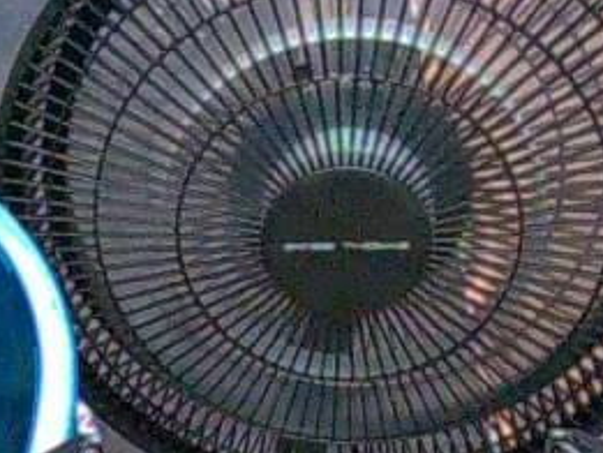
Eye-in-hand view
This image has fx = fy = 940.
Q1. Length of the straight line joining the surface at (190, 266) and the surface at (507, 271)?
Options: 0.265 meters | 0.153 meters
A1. 0.153 meters

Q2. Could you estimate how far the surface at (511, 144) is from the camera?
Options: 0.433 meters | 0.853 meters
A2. 0.433 meters

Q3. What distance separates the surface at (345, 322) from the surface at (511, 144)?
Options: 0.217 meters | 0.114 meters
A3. 0.114 meters

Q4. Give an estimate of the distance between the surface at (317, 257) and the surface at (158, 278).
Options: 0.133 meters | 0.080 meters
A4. 0.080 meters

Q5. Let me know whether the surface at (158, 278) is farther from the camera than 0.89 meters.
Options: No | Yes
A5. No

